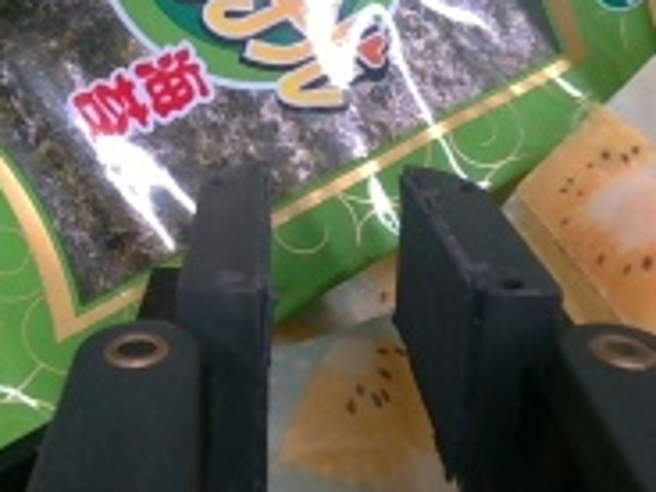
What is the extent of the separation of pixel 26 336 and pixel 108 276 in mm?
14

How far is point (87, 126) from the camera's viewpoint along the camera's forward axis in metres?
0.112

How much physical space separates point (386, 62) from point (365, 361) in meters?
0.048

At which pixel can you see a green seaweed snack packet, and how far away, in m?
[105,23], 0.115 m

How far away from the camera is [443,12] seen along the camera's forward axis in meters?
0.123

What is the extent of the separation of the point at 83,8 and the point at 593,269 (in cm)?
8.2

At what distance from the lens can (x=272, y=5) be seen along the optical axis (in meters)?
0.120

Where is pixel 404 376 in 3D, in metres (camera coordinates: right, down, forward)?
(0.009, 0.015, 0.094)

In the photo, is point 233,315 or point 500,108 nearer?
point 233,315

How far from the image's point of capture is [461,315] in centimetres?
7.6

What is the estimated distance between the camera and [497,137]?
11.8 centimetres

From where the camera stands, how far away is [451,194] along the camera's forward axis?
8.9 cm

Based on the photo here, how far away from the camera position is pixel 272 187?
0.114m

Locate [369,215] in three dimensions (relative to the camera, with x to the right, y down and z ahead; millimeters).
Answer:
(6, -5, 115)

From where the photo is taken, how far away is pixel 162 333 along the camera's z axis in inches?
2.68

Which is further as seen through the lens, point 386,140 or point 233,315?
point 386,140
